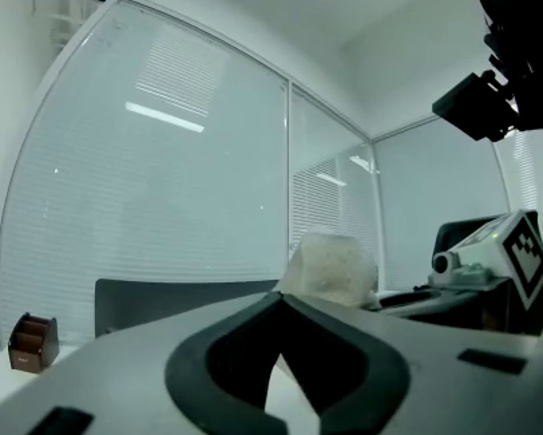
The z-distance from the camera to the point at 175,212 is 30.4 in.
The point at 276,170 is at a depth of 42.7 in.
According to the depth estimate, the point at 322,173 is 51.3 in from the camera.
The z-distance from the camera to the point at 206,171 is 33.9 in.
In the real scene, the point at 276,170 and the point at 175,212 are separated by 22.3 in, point to point.
